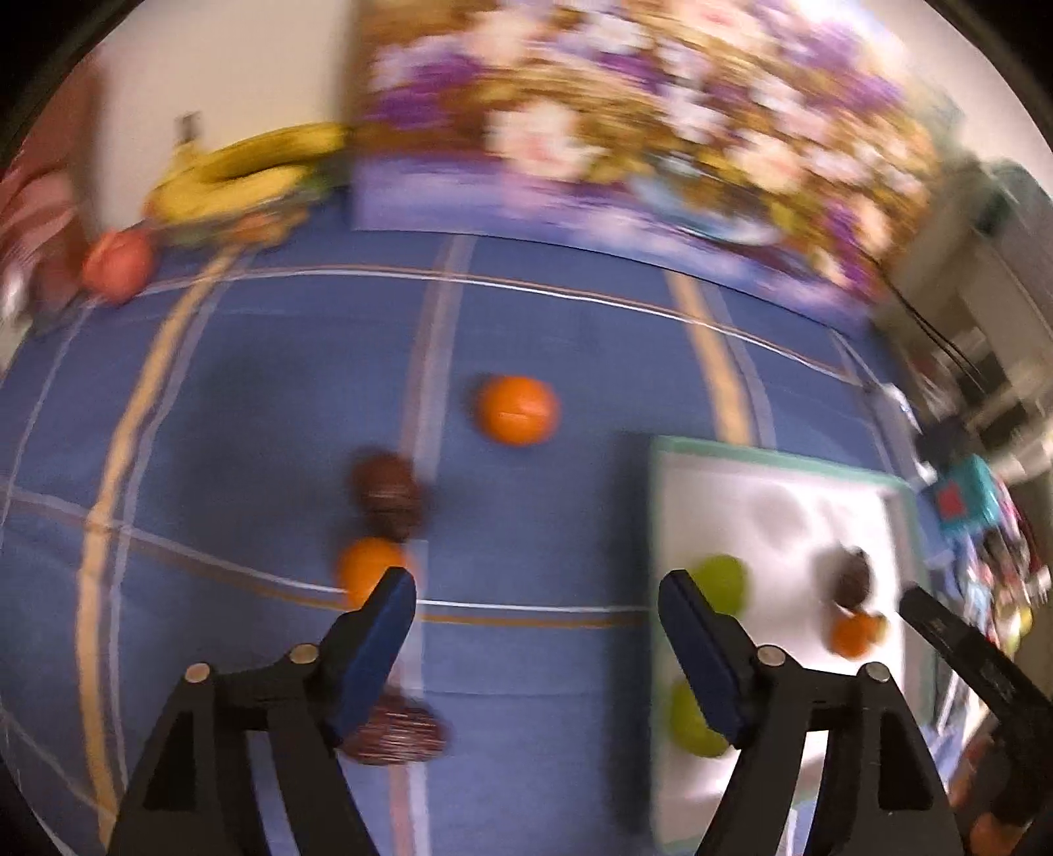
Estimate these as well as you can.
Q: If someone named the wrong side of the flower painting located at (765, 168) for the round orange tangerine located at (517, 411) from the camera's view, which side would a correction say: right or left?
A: left
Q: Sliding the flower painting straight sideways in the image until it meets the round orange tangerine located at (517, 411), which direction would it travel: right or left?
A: left
